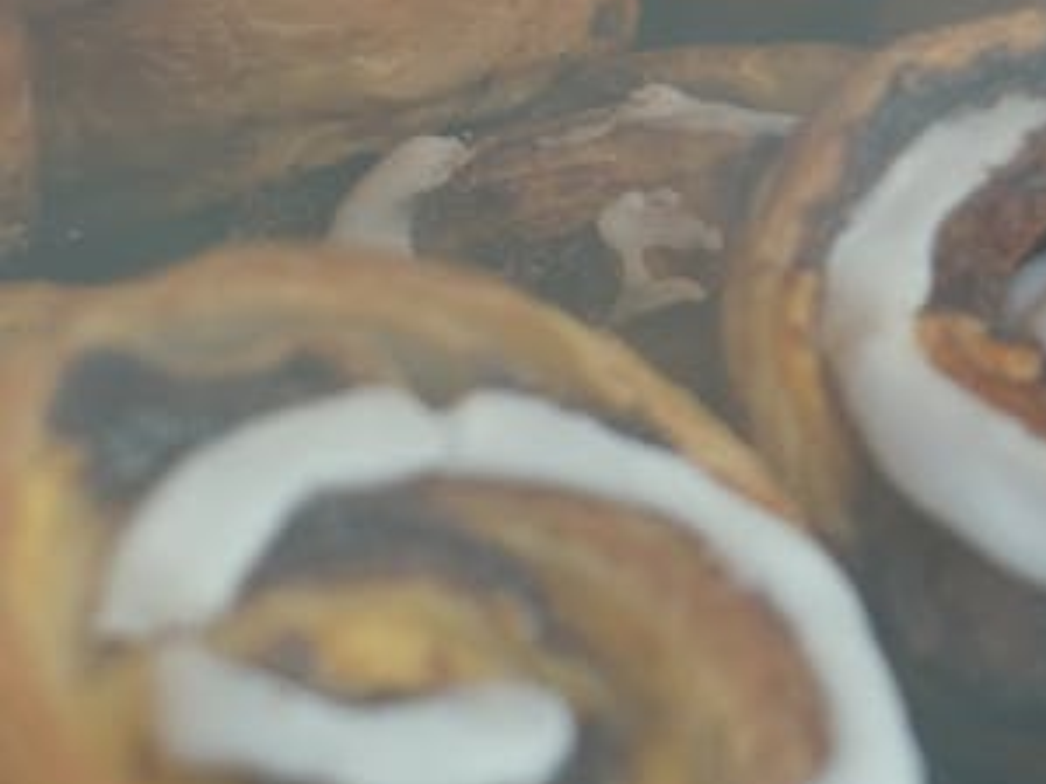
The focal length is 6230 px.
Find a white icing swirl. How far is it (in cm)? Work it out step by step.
Location: (543, 456)
Edges: (166, 470), (914, 747)
Size in pixels = sqrt((914 - 166)^2 + (747 - 470)^2) = 798 px
Actual size ≈ 7.8 cm
Depth = focal length * actual size / size in pixels = 6230 * 7.8 / 798 = 60.9 cm
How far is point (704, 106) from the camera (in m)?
0.72
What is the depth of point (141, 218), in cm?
70.5
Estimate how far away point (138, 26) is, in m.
0.71
